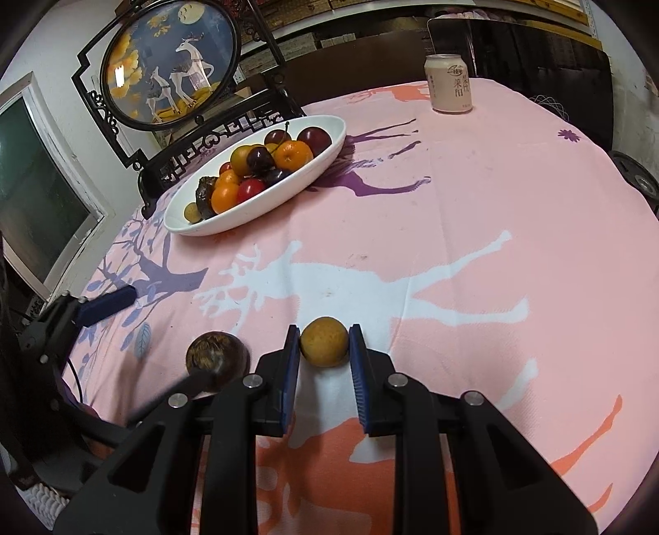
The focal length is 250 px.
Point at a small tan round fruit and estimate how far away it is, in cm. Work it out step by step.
Position in the image: (323, 340)
Edges: (324, 317), (324, 367)
Size in the image = 367 - 317 = 50 px
Real size: about 2.4 cm
Depth = focal length * real size / size in the image = 250 * 2.4 / 50 = 12.0 cm
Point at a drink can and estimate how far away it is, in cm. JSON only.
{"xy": [447, 73], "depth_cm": 23.5}
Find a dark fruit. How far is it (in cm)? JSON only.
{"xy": [216, 352], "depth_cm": 12.9}
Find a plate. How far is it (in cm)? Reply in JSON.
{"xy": [278, 194], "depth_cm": 20.4}
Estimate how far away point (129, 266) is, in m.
0.312
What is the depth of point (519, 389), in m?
0.081
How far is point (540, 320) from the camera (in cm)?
9.4
